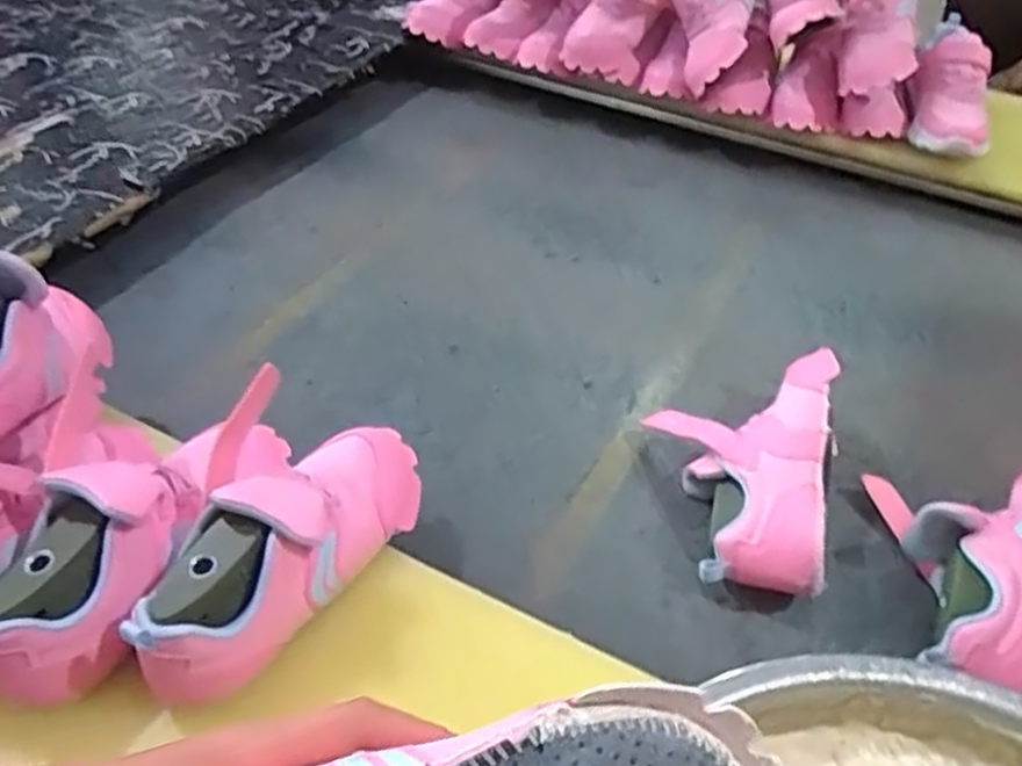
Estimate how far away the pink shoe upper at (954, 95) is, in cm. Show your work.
Edges: (952, 17), (948, 155)
Real size ≈ 16.6 cm
Size in pixels = sqrt((952 - 948)^2 + (155 - 17)^2) = 138 px
Focal length ≈ 830 px
Depth = focal length * real size / size in pixels = 830 * 16.6 / 138 = 99.8 cm
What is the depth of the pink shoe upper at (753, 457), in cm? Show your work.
Edges: (814, 350), (814, 596)
Real size ≈ 19.0 cm
Size in pixels = 596 - 350 = 246 px
Depth = focal length * real size / size in pixels = 830 * 19.0 / 246 = 64.1 cm
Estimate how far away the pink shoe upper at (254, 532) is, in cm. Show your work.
Edges: (142, 675), (397, 431)
Real size ≈ 21.2 cm
Size in pixels = sqrt((397 - 142)^2 + (675 - 431)^2) = 353 px
Depth = focal length * real size / size in pixels = 830 * 21.2 / 353 = 49.8 cm
